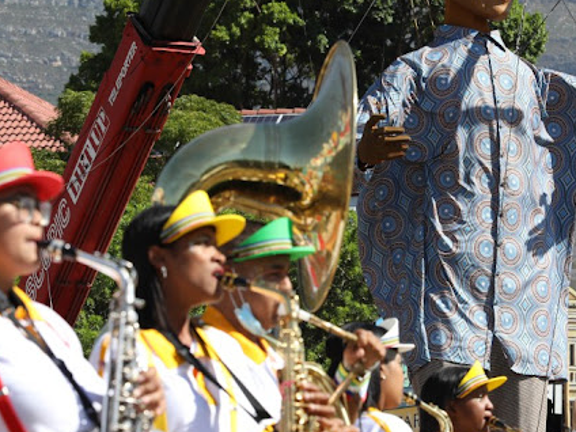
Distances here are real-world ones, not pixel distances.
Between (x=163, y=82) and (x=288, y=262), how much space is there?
14.5 feet

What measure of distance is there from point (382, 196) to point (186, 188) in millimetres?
1135

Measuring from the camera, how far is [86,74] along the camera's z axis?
32.5 m

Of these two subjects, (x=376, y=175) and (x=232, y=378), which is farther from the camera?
(x=376, y=175)

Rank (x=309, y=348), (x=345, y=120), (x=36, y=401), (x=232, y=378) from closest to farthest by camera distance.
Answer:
(x=36, y=401) < (x=232, y=378) < (x=345, y=120) < (x=309, y=348)

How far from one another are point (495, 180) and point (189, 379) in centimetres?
256

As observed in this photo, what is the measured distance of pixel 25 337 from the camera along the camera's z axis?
13.9ft

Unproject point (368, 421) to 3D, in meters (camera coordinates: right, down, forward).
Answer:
(0.24, 0.62, 6.08)

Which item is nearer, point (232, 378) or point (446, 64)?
point (232, 378)

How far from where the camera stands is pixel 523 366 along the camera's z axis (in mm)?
7136

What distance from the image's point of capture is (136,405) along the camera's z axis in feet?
13.7

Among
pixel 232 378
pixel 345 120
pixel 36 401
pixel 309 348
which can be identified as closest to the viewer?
pixel 36 401

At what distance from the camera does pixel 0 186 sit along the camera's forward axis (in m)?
4.29

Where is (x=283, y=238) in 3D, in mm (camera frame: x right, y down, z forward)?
(-13, 60, 5385)

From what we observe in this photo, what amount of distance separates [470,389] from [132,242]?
213 cm

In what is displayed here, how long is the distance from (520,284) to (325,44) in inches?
1030

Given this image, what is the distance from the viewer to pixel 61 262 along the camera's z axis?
965 centimetres

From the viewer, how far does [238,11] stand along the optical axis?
32541 millimetres

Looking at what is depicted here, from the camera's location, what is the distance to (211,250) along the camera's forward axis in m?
4.90

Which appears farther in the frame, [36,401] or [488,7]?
[488,7]

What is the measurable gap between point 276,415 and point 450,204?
7.23 feet

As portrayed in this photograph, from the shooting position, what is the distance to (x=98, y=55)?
3216 cm

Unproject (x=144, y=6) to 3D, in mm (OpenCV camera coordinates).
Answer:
(-682, -1000, 9680)
